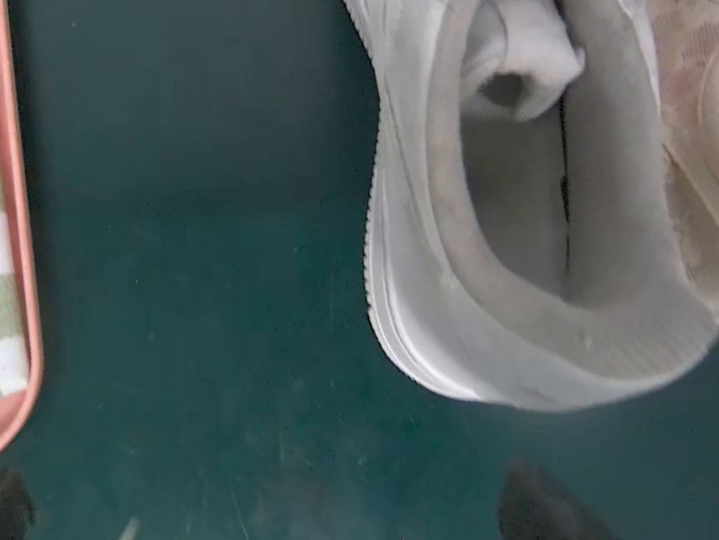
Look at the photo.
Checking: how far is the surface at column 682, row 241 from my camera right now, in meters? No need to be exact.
~0.21 meters
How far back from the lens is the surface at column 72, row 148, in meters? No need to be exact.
~0.23 meters
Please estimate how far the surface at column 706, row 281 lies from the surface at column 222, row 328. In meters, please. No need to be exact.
~0.17 meters
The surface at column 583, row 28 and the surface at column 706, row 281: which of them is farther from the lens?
The surface at column 706, row 281
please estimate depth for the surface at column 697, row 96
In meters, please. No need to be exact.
~0.20 meters
